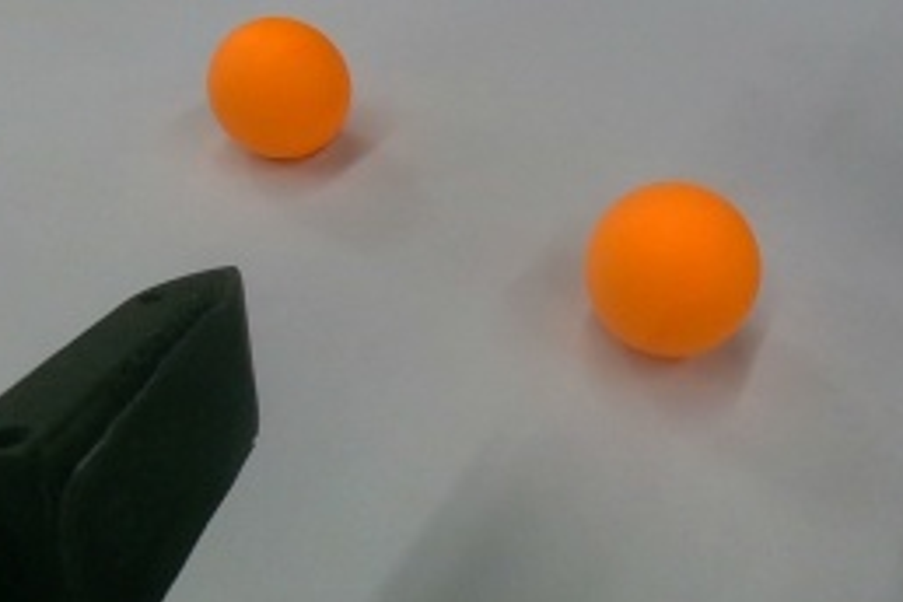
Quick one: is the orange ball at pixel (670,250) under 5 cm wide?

yes

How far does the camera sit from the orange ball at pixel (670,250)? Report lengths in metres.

0.160 m

